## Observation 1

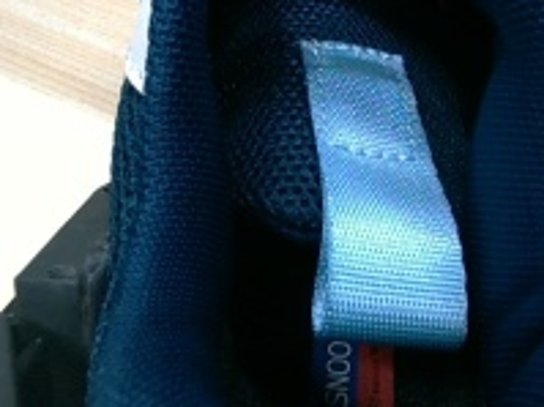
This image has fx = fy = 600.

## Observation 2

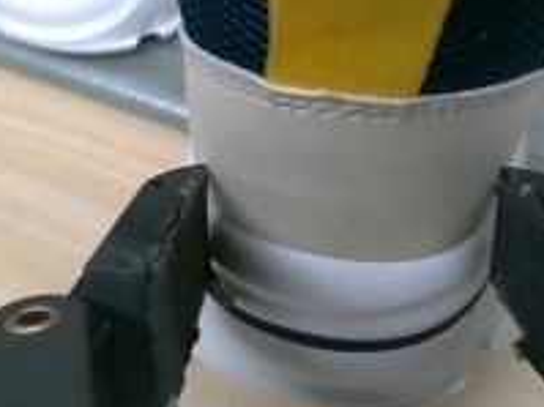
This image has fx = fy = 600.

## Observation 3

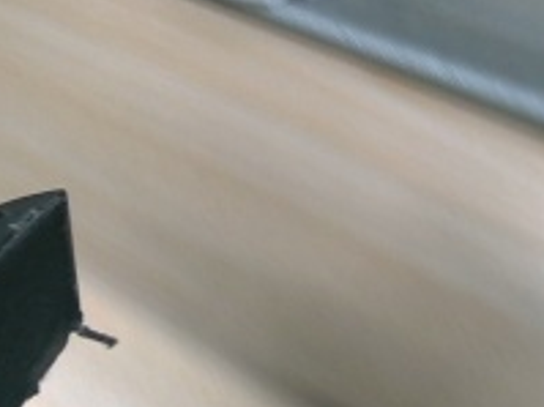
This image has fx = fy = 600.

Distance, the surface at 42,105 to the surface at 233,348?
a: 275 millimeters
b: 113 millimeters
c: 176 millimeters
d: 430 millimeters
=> b
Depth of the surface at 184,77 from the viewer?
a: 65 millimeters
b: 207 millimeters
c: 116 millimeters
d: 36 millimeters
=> b
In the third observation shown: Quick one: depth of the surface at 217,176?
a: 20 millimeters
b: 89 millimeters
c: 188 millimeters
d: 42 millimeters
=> c
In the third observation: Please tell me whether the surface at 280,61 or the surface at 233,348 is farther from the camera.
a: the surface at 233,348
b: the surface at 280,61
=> b
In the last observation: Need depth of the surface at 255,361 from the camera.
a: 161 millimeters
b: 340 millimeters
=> a
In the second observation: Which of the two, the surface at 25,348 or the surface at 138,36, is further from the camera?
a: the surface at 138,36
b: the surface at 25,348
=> a
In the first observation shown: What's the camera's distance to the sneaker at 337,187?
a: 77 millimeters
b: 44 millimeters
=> a
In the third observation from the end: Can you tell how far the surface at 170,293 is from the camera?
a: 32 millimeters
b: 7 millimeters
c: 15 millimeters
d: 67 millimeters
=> d
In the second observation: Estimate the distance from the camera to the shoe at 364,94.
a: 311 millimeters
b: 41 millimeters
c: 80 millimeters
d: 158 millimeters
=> c
